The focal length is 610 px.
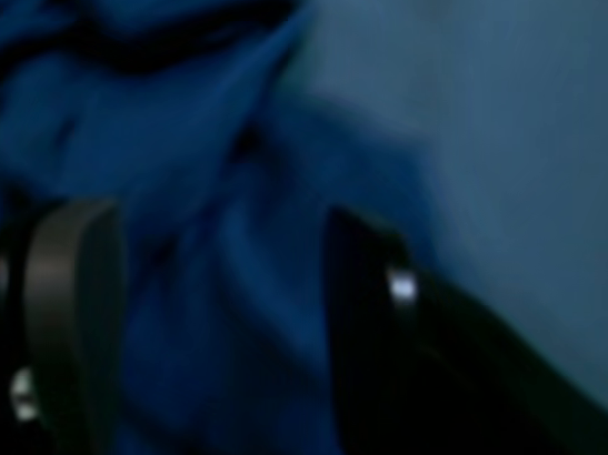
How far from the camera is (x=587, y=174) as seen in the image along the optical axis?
0.157 m

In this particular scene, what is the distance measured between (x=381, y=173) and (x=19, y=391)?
0.121 m

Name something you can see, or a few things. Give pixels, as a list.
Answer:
- t-shirt (195, 211)

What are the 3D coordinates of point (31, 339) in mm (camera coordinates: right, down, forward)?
(-37, 15, 79)

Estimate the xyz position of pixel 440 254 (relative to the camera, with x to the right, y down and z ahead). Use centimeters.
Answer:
(3.4, 0.7, 16.2)

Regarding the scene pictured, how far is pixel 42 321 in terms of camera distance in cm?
7.9

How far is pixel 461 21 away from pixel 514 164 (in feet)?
0.153

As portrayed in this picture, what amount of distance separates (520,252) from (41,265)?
0.116 metres

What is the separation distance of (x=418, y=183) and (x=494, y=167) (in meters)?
0.019

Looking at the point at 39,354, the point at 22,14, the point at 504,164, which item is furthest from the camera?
the point at 22,14

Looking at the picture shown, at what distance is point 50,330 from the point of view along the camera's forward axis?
0.261 ft

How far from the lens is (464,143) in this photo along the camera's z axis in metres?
0.171

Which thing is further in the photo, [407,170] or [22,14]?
[22,14]

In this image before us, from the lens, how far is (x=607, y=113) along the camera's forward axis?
6.30 inches

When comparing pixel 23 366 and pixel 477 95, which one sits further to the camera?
pixel 477 95

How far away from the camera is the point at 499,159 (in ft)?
0.544

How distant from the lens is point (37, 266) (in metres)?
0.080

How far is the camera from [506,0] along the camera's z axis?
0.180 meters
